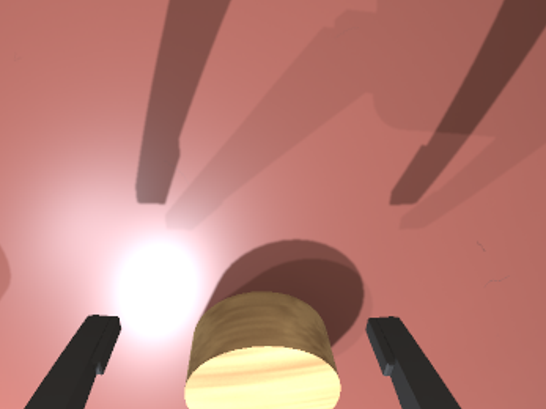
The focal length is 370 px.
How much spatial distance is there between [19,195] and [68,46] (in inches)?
1.97

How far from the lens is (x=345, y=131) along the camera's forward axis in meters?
0.099

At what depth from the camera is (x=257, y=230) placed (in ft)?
0.356

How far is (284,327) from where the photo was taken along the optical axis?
0.102 m

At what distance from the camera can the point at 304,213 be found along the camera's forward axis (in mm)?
107

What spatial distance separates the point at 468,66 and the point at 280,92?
5.7cm

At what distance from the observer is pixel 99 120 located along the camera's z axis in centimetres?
9.2

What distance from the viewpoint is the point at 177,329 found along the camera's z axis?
12.1 cm

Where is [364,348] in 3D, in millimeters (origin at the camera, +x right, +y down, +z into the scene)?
(35, 55, 131)

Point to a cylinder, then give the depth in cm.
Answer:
(261,367), 9.7 cm

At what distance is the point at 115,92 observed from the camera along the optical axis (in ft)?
0.294

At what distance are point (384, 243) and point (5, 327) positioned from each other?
15.0 cm

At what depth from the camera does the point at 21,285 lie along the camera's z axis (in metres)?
0.111

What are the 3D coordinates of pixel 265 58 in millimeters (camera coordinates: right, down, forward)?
(-2, -37, 90)
